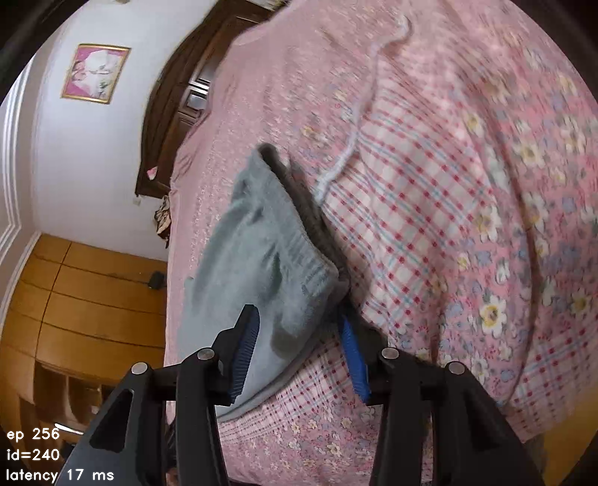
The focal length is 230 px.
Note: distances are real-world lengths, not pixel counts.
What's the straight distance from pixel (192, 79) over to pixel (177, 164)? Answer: roughly 0.89 m
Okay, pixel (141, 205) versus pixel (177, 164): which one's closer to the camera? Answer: pixel (177, 164)
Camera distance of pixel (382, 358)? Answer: roughly 0.07 m
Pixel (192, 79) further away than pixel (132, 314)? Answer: no
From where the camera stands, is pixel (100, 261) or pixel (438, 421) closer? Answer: pixel (438, 421)
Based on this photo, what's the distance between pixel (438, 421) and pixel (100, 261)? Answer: roughly 3.40 m
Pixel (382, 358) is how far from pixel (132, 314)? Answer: roughly 2.87 m
